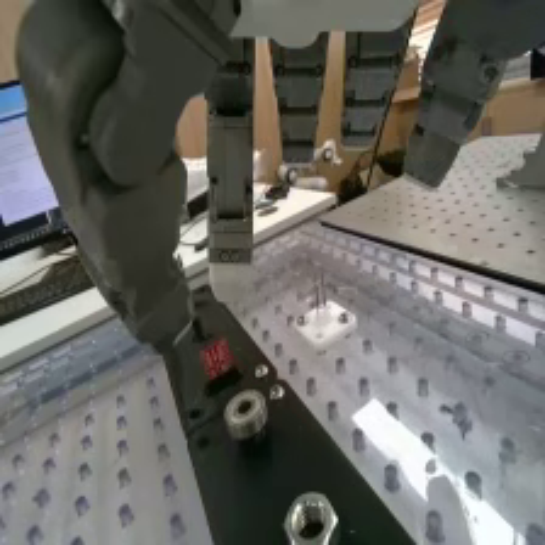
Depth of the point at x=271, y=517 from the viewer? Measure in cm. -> 15
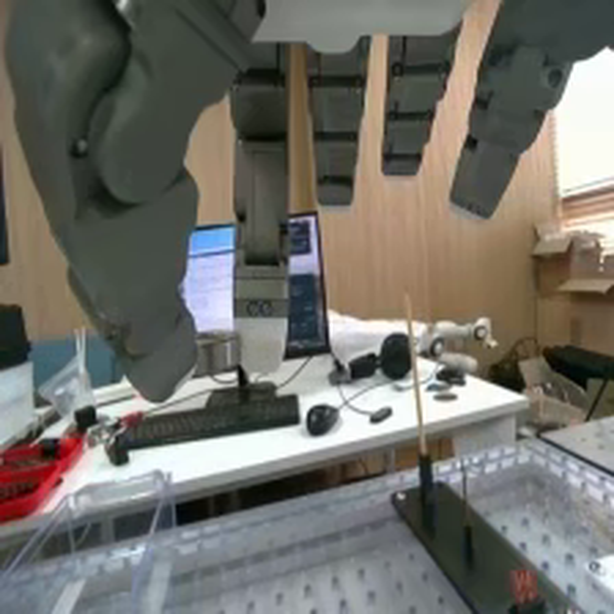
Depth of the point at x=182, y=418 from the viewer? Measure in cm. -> 96
